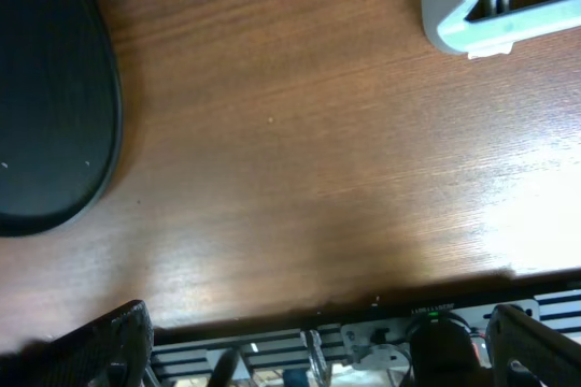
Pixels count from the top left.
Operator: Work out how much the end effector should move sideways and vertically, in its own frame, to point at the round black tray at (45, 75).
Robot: Shift 26.9 cm left and 3.4 cm up.
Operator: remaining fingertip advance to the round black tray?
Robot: 28.6 cm or so.
